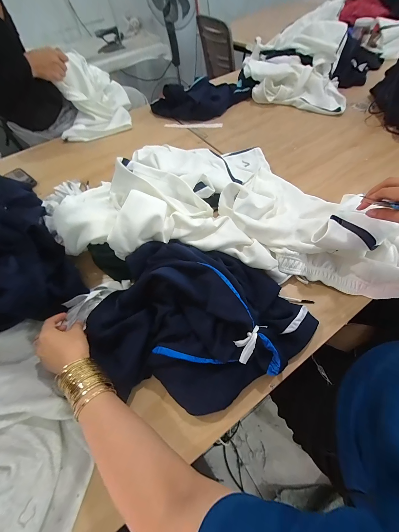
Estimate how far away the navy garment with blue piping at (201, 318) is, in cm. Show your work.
Endpoints: (133, 251), (277, 375)
Real size ≈ 34.6 cm
Size in the image = √((277 − 133)² + (375 − 251)²) = 190 px
Focal length ≈ 210 px
Distance = focal length × real size / size in the image = 210 × 34.6 / 190 = 38.2 cm
